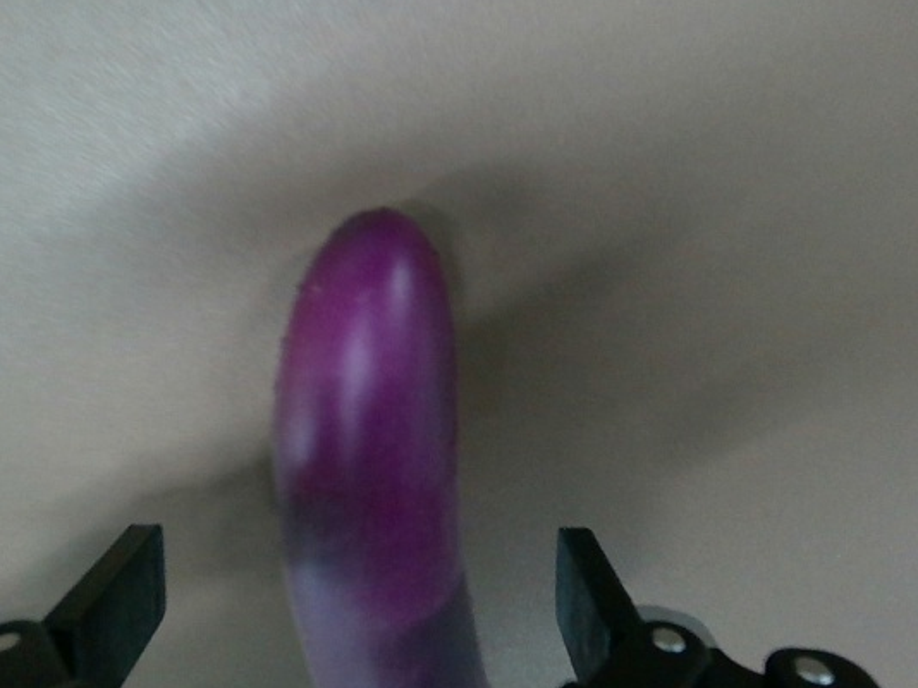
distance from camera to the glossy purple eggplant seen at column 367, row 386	12.6 cm
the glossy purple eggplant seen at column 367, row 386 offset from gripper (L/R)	0.3 cm to the right
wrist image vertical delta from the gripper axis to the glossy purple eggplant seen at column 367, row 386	4.7 cm up
